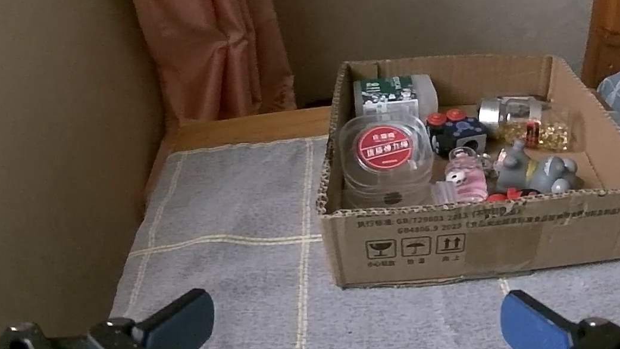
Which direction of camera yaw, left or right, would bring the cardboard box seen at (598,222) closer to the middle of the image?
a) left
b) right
b) right
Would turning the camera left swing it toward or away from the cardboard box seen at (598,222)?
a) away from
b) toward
a) away from
